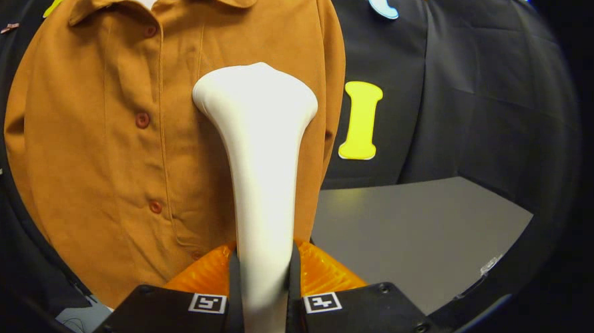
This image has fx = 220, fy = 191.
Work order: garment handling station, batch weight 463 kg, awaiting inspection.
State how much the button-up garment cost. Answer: I can't tell the garment's price from the photo.
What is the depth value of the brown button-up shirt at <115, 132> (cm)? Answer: 14.9
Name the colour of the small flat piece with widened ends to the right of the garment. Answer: Bright yellow
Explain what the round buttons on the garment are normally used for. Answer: They are used to fasten the front of the garment closed.
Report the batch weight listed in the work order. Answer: The batch weight listed is 463 kg.
